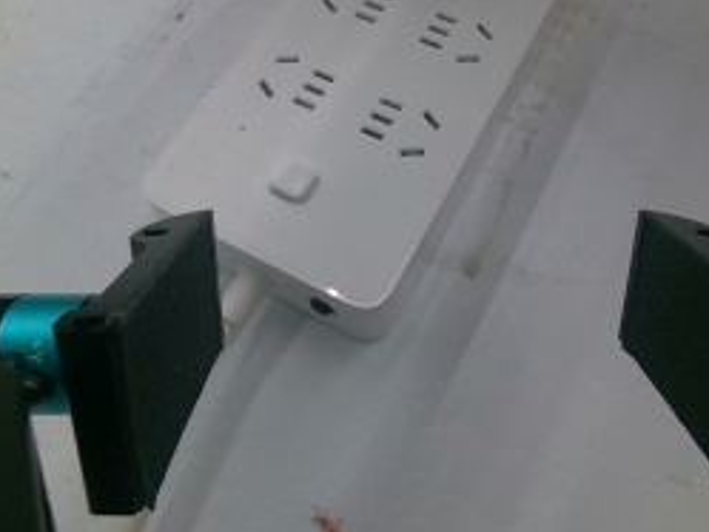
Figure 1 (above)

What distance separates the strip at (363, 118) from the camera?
19.4 centimetres.

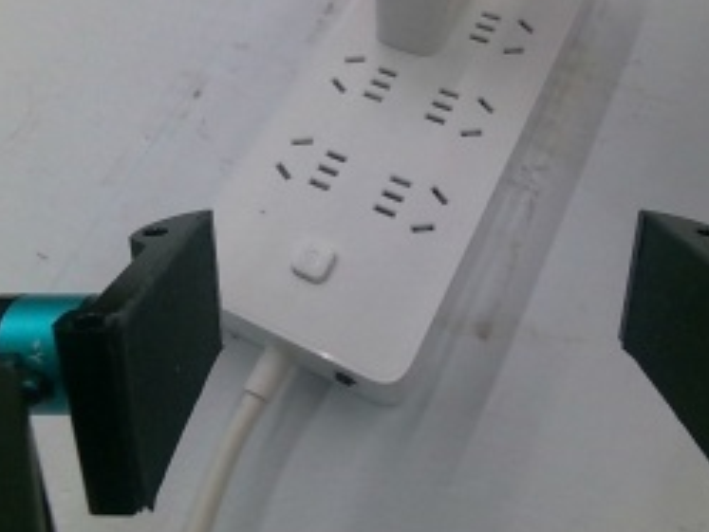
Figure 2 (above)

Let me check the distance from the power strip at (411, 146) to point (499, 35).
Roughly 6.3 centimetres.

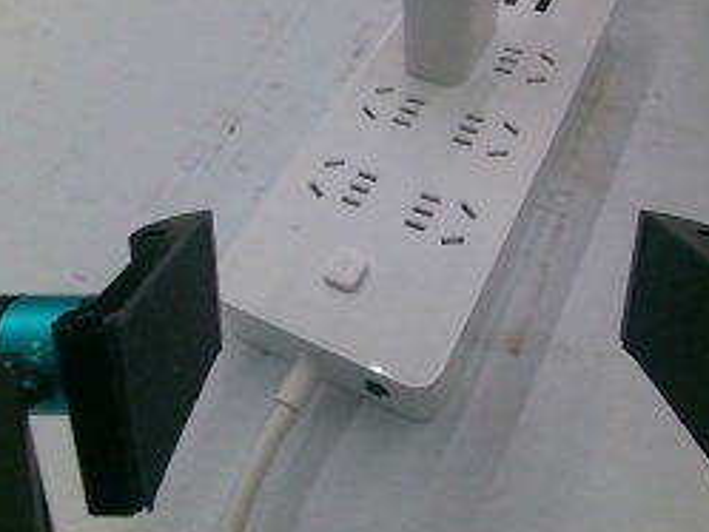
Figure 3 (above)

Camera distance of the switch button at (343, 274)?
The camera is 19.9 centimetres from the switch button at (343, 274).

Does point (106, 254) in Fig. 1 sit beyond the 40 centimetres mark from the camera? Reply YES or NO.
NO

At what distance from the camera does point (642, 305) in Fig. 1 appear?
Depth: 10.8 centimetres.

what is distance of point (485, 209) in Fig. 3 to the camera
About 21.1 centimetres.

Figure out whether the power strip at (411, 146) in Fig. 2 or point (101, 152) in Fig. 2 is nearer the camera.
The power strip at (411, 146) in Fig. 2 is in front.

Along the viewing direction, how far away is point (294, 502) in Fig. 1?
Around 17.4 centimetres.

